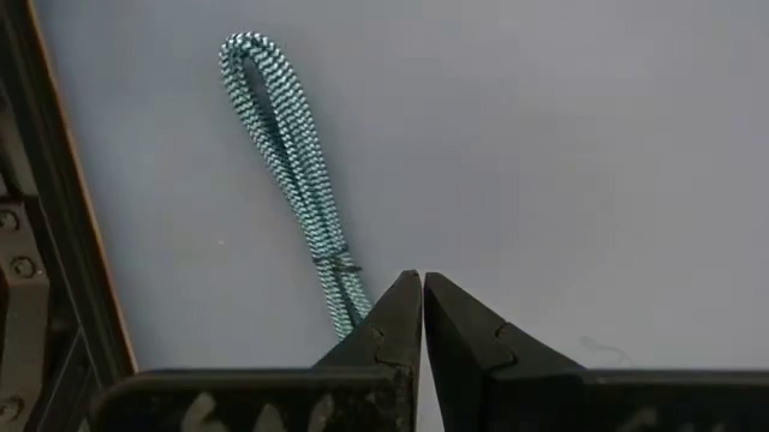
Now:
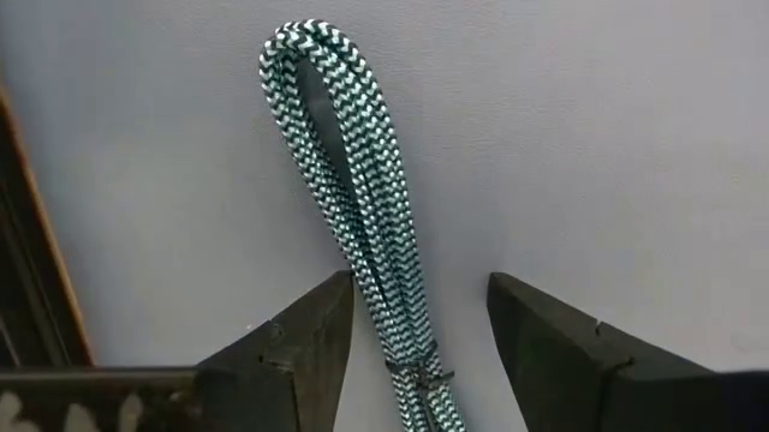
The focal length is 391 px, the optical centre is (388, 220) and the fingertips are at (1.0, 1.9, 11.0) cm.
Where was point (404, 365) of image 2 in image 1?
[324, 257]
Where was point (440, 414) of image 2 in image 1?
[352, 292]
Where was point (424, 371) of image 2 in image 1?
[339, 261]
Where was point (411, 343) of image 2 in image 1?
[331, 241]
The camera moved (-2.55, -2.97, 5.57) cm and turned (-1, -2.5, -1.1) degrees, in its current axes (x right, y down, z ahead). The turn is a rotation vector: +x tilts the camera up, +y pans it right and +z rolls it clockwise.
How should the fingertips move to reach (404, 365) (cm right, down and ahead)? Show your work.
Match in image 1: (324, 257)
Lens distortion: small
Without the rotation = (324, 257) rotated by (1, 2.5, 1.1) degrees = (341, 249)
Parallax in y = 249 − 365 = -116 px
Pixels from centre = 249 − 220 = 29 px
Depth = (focal length × move down − pixels from centre × move ahead) ÷ parallax = (391 × (-2.97) − 29 × 5.57) ÷ (-116) = (-1161.27 − 161.53) ÷ (-116) = -1322.8 ÷ (-116) = 11.4 cm
Right of the camera = (x − centre x) × depth ÷ focal length = (404 − 388) × 11.4 ÷ 391 = 0.5 cm
Down from the camera = (y − centre y) × depth ÷ focal length = (365 − 220) × 11.4 ÷ 391 = 4.2 cm
Offset = (right, down, depth) − fingertips = (0.5, 4.2, 11.4) − (1.0, 1.9, 11.0) = (-0.5, 2.3, 0.4) cm
Between the fingers? no
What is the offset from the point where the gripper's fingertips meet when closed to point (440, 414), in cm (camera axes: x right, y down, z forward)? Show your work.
Match in image 1: (352, 292)
Lens distortion: small
Without the rotation = (352, 292) rotated by (1, 2.5, 1.1) degrees = (368, 284)
Parallax in y = 284 − 414 = -130 px
Pixels from centre = 284 − 220 = 64 px
Depth = (focal length × move down − pixels from centre × move ahead) ÷ parallax = (391 × (-2.97) − 64 × 5.57) ÷ (-130) = (-1161.27 − 356.48) ÷ (-130) = -1517.75 ÷ (-130) = 11.7 cm
Right of the camera = (x − centre x) × depth ÷ focal length = (440 − 388) × 11.7 ÷ 391 = 1.6 cm
Down from the camera = (y − centre y) × depth ÷ focal length = (414 − 220) × 11.7 ÷ 391 = 5.8 cm
Offset = (right, down, depth) − fingertips = (1.6, 5.8, 11.7) − (1.0, 1.9, 11.0) = (0.6, 3.9, 0.7) cm
Between the fingers? no
